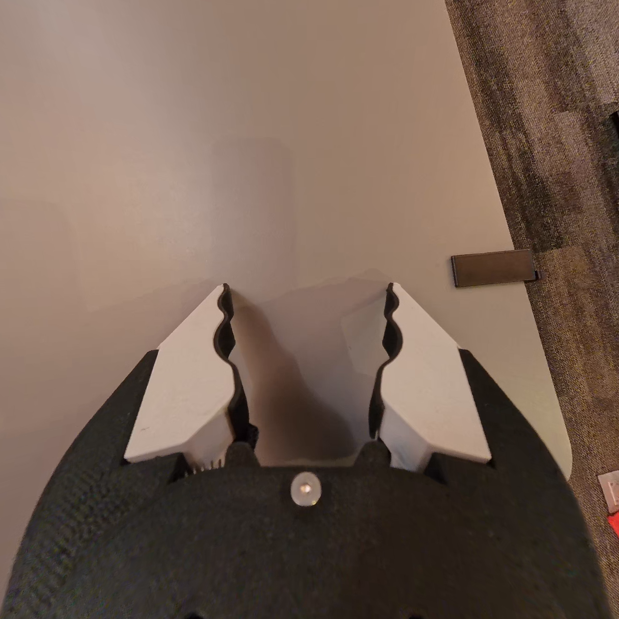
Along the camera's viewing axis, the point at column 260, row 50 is 15.8 cm out.
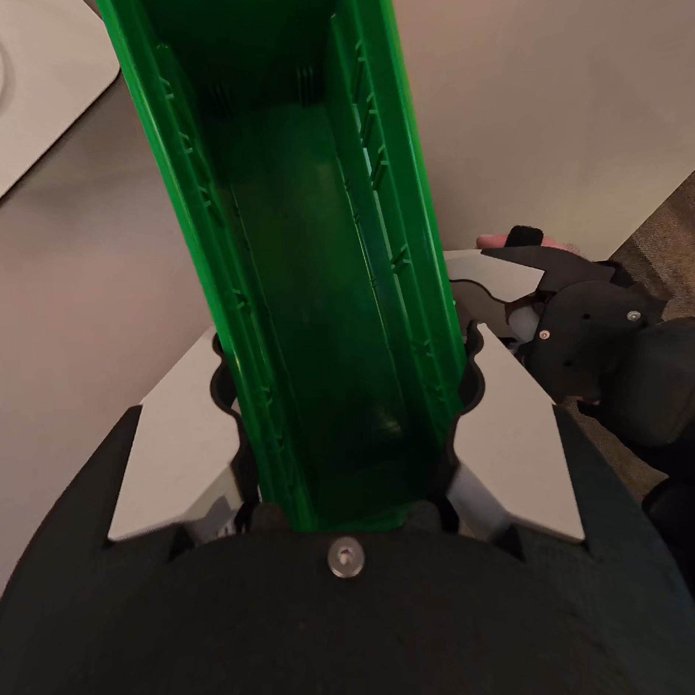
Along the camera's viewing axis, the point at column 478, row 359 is 10.1 cm out.
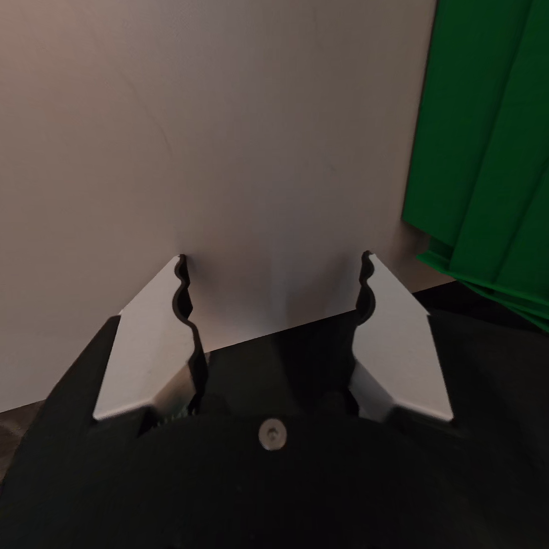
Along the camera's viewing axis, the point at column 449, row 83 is 10.7 cm out.
